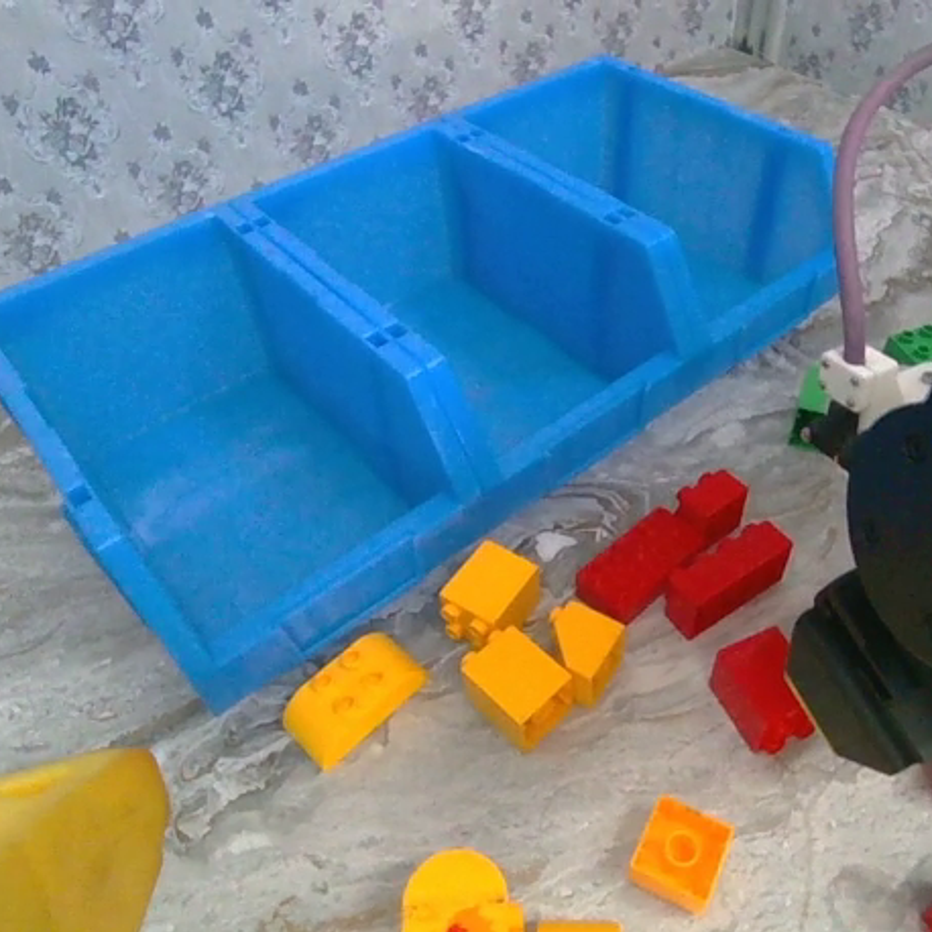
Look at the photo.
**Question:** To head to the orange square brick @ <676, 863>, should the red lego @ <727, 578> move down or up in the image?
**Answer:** Down.

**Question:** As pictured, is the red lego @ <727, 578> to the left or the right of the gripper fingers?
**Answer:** Right.

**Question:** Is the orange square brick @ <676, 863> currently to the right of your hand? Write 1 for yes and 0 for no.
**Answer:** 1

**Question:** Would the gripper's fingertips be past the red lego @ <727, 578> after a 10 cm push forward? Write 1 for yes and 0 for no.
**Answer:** 0

